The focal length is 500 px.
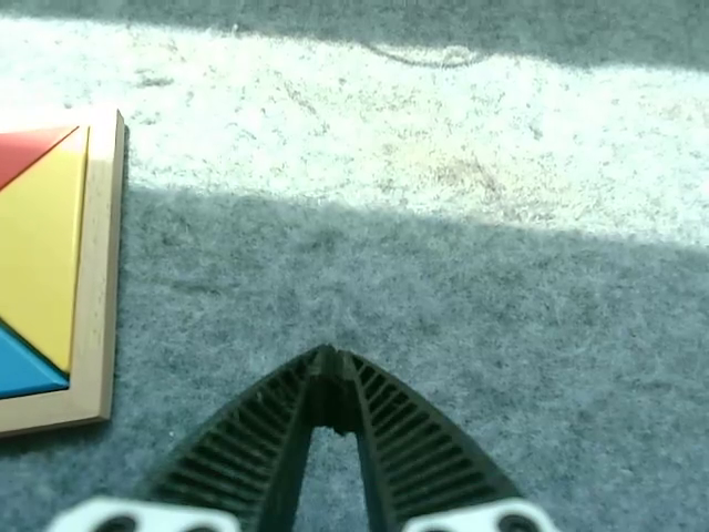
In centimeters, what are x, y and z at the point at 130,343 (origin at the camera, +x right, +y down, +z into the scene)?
(-7.8, 2.5, 16.5)

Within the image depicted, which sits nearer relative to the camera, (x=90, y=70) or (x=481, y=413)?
(x=481, y=413)

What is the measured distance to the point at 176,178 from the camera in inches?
7.58

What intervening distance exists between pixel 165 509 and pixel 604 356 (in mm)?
146

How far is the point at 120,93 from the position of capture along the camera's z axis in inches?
8.24

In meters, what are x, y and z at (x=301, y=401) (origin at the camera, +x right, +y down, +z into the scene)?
(-0.014, 0.028, 0.103)

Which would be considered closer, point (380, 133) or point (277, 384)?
point (277, 384)

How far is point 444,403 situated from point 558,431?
3.7cm

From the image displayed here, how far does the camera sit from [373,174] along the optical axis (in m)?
0.197

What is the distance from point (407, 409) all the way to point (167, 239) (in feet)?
0.393

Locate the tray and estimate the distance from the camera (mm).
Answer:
(101, 278), 166 mm

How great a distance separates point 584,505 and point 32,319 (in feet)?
0.587

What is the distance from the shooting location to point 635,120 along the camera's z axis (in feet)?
0.708

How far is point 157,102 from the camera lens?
0.683 feet

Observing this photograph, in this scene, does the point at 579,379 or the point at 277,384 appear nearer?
the point at 277,384

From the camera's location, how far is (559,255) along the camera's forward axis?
18.6 centimetres

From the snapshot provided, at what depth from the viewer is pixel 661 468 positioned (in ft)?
0.507

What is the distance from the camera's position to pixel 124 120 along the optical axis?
20.3cm
